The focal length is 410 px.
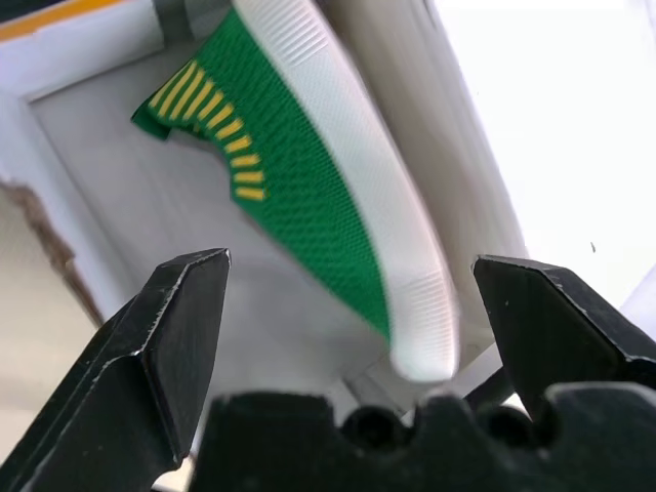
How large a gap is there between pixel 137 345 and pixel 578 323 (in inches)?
2.77

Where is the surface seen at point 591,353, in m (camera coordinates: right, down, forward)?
(0.043, 0.017, 0.064)

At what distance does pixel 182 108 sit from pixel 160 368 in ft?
0.302

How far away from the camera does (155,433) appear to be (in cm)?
6.6

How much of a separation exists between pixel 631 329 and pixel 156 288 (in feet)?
0.262

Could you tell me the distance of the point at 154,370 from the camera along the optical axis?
61 millimetres

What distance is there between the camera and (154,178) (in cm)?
15.0

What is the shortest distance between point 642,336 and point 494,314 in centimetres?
3.3

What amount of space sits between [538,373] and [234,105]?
103 millimetres

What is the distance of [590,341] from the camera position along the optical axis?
2.53 inches

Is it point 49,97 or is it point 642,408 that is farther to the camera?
point 49,97

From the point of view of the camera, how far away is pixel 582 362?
6.6cm

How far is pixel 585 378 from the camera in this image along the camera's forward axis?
6.6cm

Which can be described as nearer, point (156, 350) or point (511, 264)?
point (156, 350)

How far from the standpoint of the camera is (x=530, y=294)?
0.079m

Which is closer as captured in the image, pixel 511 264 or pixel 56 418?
pixel 56 418

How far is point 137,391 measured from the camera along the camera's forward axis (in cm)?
6.1

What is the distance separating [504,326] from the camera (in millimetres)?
90

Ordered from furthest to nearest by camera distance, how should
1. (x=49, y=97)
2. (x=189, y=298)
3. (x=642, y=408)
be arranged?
(x=49, y=97)
(x=189, y=298)
(x=642, y=408)

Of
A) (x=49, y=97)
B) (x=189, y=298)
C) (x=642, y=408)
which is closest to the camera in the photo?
(x=642, y=408)

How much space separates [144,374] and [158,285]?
18 millimetres

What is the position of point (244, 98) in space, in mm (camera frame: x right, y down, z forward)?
(-22, -42, 115)

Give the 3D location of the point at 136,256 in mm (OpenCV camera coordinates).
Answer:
(-69, 4, 150)
